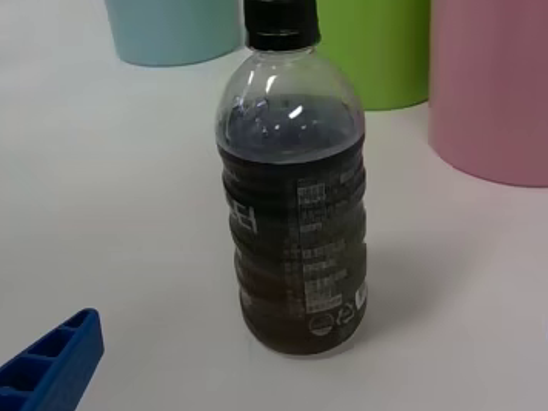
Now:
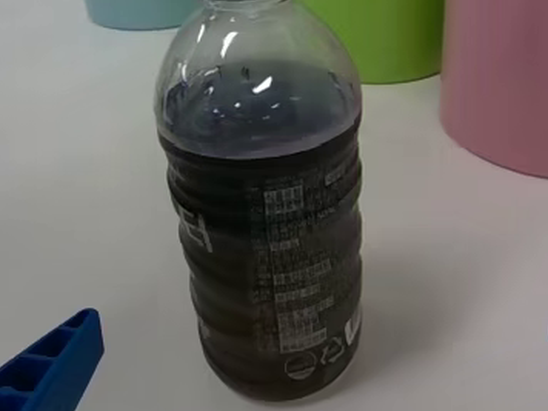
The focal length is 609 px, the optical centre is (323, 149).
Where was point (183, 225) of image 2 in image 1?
[235, 215]
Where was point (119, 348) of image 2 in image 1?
[176, 321]
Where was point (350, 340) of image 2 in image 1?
[359, 306]
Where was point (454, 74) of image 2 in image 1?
[440, 102]
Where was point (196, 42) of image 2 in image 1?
[248, 82]
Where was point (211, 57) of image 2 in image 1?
[260, 93]
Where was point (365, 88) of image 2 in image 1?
[367, 114]
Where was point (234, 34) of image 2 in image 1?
[275, 77]
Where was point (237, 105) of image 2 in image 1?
[277, 127]
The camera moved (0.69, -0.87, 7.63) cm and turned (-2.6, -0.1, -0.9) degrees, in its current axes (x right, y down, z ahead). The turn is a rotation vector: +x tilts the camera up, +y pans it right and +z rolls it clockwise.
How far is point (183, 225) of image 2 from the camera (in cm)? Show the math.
Match in image 1: (235, 215)
Lens distortion: small
Without the rotation = (235, 215) rotated by (2.6, 0.1, 0.9) degrees = (236, 186)
Disparity in x = 236 - 183 = 53 px
Pixels from centre = 236 - 323 = -87 px
Depth = (focal length * move right - pixels from centre * move ahead) / disparity = (609 * 0.69 - (-87) * 7.63) / 53 = (420.21 - (-663.81)) / 53 = 1084.02 / 53 = 20.5 cm
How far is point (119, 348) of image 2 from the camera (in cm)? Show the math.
Match in image 1: (176, 321)
Lens distortion: small
Without the rotation = (176, 321) rotated by (2.6, 0.1, 0.9) degrees = (176, 289)
Disparity in y = 289 - 348 = -59 px
Pixels from centre = 289 - 149 = 140 px
Depth = (focal length * move down - pixels from centre * move ahead) / disparity = (609 * (-0.87) - 140 * 7.63) / (-59) = (-529.83 - 1068.2) / (-59) = -1598.03 / (-59) = 27.1 cm
